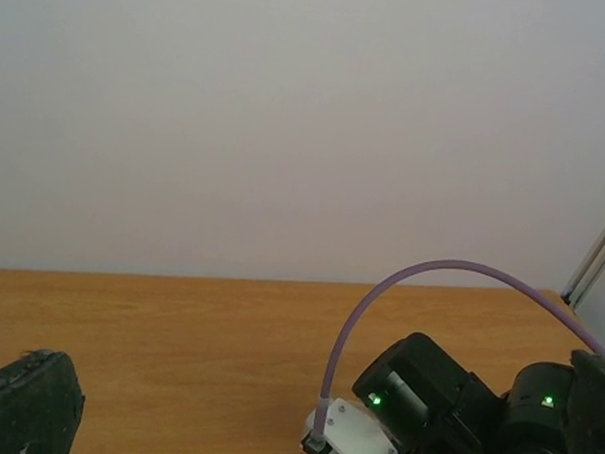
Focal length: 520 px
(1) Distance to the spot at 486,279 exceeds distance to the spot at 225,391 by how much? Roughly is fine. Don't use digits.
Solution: thirty-one centimetres
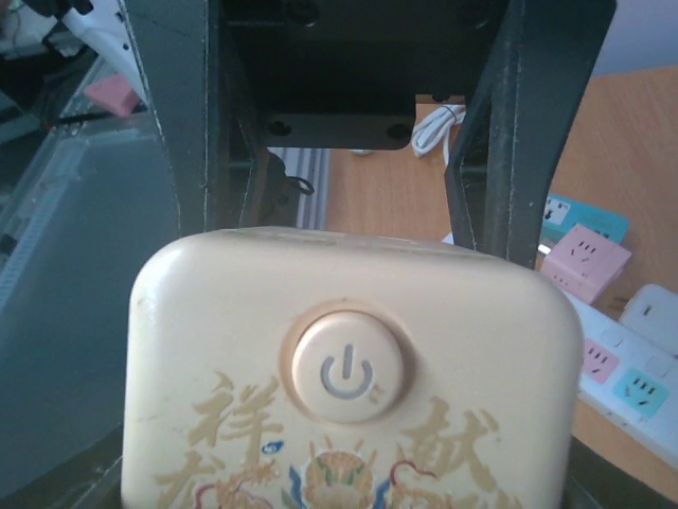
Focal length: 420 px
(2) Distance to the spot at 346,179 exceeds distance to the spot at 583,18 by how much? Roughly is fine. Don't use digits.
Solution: fifty-four centimetres
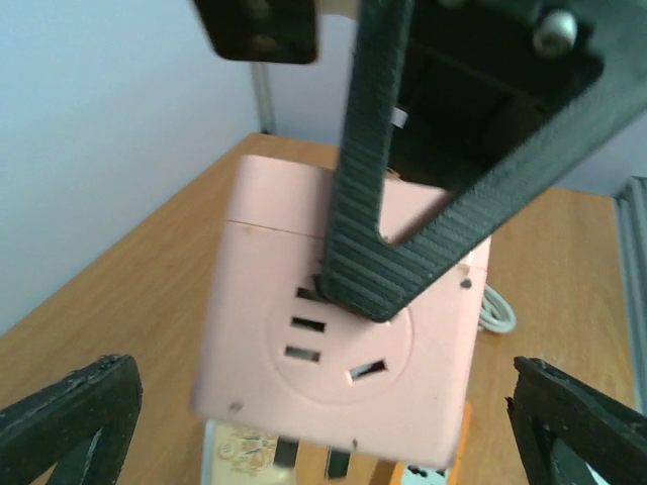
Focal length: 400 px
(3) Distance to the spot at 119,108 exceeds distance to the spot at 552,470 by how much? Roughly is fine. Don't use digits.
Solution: fifty centimetres
